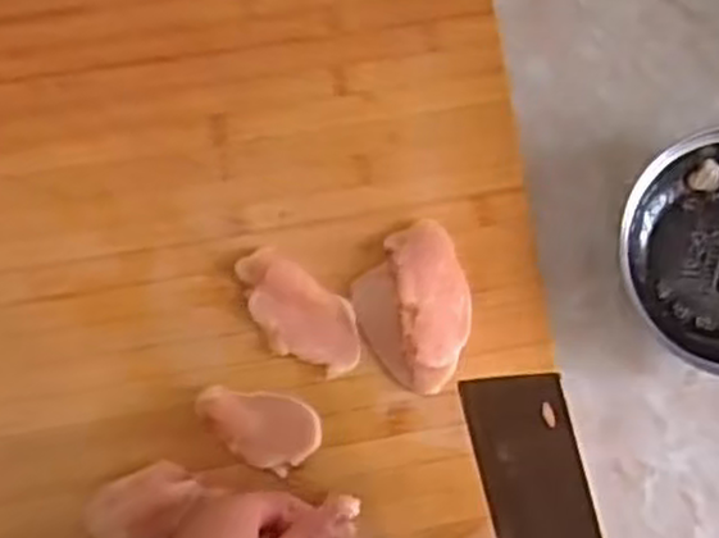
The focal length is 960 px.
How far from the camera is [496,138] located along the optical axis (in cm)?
57.3

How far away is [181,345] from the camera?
559 millimetres

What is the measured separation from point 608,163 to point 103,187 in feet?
1.003

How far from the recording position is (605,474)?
0.574m

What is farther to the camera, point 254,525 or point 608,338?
point 608,338

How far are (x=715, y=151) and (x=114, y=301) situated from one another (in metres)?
0.369

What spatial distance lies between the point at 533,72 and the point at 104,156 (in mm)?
266

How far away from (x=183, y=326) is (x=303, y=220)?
0.092 metres

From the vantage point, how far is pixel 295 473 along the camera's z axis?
551 millimetres

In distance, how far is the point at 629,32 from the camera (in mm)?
605

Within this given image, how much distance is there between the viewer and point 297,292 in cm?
55.6

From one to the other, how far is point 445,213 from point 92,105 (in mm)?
219

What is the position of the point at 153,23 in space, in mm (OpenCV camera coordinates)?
(-123, -147, 592)

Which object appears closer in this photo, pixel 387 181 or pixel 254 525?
pixel 254 525

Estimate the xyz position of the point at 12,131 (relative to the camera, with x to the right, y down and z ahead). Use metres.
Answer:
(-0.204, -0.081, 0.585)

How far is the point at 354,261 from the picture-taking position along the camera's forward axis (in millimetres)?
561

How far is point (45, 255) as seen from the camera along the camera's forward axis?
566 millimetres

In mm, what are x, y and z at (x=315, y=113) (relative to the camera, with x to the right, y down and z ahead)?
(-26, -93, 580)

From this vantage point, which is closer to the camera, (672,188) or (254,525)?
(254,525)

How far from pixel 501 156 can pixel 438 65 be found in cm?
6.8

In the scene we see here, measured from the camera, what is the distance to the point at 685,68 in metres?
0.607
